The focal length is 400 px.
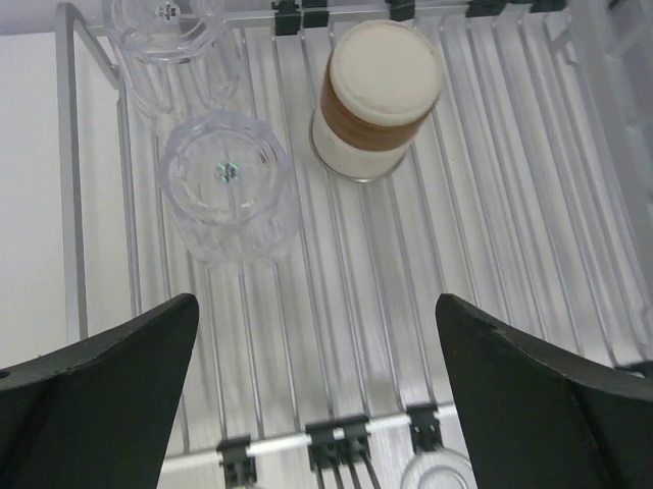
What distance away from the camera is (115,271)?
310mm

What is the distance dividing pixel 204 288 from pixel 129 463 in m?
0.221

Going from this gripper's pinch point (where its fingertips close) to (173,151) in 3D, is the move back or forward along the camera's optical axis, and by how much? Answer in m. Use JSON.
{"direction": "forward", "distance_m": 0.053}

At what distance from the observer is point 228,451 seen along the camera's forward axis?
23.1 cm

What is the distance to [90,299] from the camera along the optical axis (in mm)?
305

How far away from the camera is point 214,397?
300mm

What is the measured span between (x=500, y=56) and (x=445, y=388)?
31.1 cm

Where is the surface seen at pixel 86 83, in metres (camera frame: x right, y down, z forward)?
(-0.205, -0.141, 0.337)

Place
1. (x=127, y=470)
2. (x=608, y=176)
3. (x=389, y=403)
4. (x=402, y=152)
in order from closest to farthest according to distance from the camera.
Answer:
(x=127, y=470), (x=402, y=152), (x=389, y=403), (x=608, y=176)

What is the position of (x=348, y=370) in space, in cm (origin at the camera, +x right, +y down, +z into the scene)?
(1.7, 9.6, 31.3)

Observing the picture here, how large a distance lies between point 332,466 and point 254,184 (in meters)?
0.179

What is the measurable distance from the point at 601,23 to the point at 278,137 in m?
0.333

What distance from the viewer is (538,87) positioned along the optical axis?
0.378 meters

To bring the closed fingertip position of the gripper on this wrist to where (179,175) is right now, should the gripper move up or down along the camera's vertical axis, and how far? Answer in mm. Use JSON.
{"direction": "up", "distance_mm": 56}

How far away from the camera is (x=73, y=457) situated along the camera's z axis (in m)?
0.078

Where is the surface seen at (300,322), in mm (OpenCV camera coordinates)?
(-20, 59, 317)

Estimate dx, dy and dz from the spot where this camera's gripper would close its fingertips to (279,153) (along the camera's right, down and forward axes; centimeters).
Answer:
(-2.1, -6.9, 5.7)

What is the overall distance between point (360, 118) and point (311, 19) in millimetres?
126

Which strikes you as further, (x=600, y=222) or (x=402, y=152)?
(x=600, y=222)

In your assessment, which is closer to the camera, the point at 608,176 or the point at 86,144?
the point at 86,144

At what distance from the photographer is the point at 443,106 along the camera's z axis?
36.6 cm

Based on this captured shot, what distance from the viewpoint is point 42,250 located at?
1.011 ft

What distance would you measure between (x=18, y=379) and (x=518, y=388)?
99mm

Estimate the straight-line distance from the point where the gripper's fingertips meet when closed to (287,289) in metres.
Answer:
0.175

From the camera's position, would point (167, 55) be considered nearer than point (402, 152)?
Yes

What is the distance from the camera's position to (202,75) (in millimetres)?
224

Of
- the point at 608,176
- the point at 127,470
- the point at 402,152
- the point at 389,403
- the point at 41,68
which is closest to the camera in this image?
the point at 127,470
